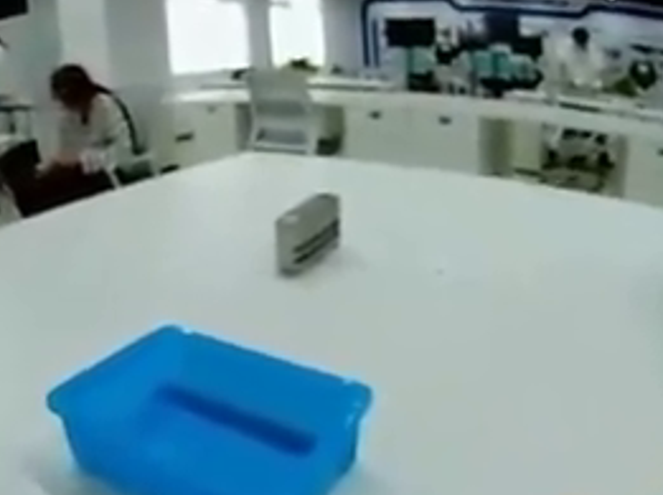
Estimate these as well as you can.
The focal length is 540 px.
Input: How far back from the lens is the spot at pixel column 364, row 123 (inches)? Just the number.
Output: 115.8
Input: At what distance from the camera does the spot at pixel column 194, row 326 appear (inches)? Just the number.
Output: 19.2
Input: Any idea how far the spot at pixel column 31, row 39 is from the spot at pixel column 364, row 123 (inches)? Just the number.
Output: 126.8
Input: I want to know how far the spot at pixel column 430, row 399 is from the camera. I need it in inches. Just the number.
Output: 15.5
Input: How far away from the viewer does the spot at pixel column 486, row 450 sit (inches)? Just the number.
Output: 13.3
Input: Depth reading at the spot at pixel column 481, row 85 (inches)? Just the number.
Output: 209.1
Input: distance camera the spot at pixel column 31, row 39
I need it in inches. Just the number.
Output: 157.4
Input: what depth is the spot at pixel column 184, row 430 at
I need it in inches. Just the number.
Output: 13.4
